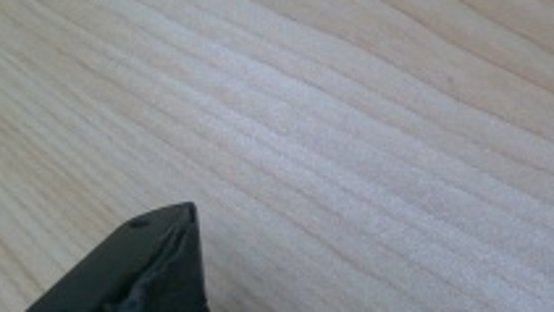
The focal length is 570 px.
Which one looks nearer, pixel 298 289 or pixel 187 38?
pixel 298 289

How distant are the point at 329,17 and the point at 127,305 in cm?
9.6

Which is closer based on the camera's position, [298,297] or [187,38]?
[298,297]

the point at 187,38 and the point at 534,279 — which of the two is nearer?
the point at 534,279

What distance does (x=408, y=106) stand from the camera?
125mm

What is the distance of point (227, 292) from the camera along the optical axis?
0.356ft

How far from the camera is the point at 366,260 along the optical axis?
10.8cm

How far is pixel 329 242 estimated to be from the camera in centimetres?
11.1

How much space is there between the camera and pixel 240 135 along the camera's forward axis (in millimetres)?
127

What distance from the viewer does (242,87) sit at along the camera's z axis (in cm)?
13.4

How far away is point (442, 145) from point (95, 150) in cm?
7.4

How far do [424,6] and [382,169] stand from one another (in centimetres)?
4.8

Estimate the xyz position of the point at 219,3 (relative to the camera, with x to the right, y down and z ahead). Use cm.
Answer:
(-1.4, -3.8, 14.9)

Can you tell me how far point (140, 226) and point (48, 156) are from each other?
0.176 ft

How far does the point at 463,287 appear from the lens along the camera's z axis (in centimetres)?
10.2

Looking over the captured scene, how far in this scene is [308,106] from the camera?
129 mm

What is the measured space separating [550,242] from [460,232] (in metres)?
0.02

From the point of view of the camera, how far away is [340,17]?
142mm

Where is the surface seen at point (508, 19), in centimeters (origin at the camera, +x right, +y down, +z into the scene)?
(5.7, -3.4, 13.5)

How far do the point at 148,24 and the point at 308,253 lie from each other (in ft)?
0.24

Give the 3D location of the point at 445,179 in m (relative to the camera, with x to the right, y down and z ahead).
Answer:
(0.035, 0.005, 0.115)
